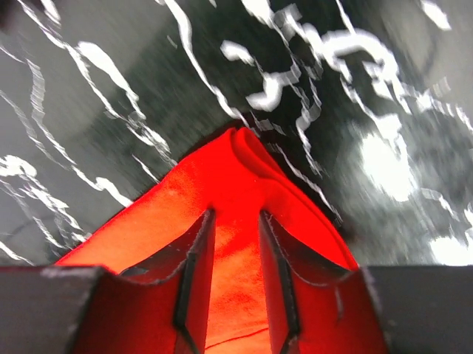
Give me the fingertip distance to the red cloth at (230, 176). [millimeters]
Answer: 23 millimetres
